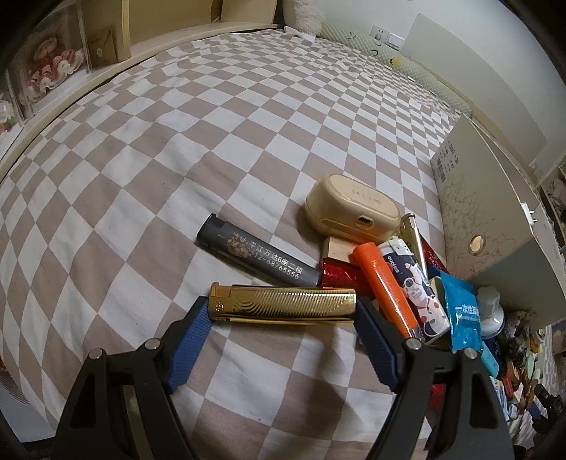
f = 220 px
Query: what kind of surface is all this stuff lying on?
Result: it's lying on a grey and white checkered surface.
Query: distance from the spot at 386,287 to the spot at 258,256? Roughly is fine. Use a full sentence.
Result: The distance from the spot at 386,287 to the spot at 258,256 is 8cm.
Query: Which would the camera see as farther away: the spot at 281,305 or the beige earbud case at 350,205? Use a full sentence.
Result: In this photo, of the spot at 281,305 and the beige earbud case at 350,205, the more distant one is the beige earbud case.
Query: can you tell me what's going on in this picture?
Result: a gripper with two dark blue fingertips is holding a small shiny object over a surface with a pile of small items, including a rounded beige case, a black cylinder and some colourful lighter-like things, next to a box.
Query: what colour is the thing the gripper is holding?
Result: it's a shiny gold colour.
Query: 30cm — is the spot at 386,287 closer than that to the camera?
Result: Yes
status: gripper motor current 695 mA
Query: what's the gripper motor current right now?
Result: the gripper motor current is 695 mA.
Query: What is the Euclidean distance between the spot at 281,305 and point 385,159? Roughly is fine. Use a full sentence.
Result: Taking depth into account, the spot at 281,305 and point 385,159 are 25cm apart.
